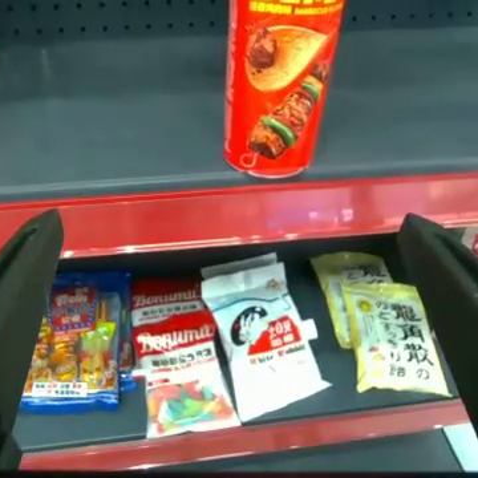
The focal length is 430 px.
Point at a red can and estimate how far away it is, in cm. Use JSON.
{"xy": [286, 31], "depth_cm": 23.1}
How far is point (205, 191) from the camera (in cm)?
28.6
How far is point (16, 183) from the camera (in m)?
0.29
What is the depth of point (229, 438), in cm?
59.4
